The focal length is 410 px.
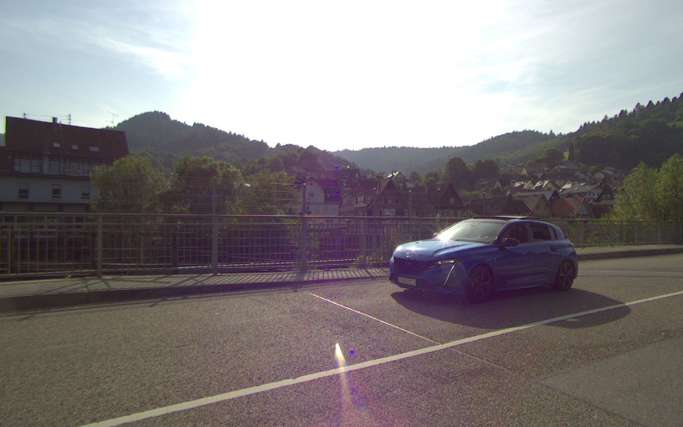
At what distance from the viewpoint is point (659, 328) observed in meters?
5.64

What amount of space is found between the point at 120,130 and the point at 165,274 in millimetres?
66265

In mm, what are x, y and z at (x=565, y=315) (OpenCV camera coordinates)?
(3401, 1485, 6287)

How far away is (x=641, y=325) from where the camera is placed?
19.0 ft

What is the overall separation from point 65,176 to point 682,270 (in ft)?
200

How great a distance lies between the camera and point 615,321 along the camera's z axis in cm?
593

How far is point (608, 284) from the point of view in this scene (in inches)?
364

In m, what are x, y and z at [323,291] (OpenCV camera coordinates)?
(-0.35, 1.44, 7.87)

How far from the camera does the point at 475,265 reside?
7.44 metres

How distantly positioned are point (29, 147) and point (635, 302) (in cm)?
6720

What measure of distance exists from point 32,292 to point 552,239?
945 cm

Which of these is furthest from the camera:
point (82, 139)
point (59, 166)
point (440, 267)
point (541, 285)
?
point (82, 139)

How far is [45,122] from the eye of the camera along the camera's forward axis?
193 feet

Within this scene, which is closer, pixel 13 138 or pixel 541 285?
pixel 541 285

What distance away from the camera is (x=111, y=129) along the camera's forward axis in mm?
64317

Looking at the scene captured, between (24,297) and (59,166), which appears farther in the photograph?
(59,166)

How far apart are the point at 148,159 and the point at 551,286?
47.8 metres

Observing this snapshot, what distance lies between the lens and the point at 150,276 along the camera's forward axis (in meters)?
8.50

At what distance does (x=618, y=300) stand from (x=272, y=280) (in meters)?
6.53

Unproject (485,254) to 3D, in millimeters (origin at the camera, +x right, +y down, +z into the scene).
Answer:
(2606, 718, 7470)

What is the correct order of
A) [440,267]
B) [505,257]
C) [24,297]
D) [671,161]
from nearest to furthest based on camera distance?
[24,297] < [505,257] < [440,267] < [671,161]

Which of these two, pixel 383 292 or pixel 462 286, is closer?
pixel 383 292

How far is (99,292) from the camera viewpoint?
6621 millimetres
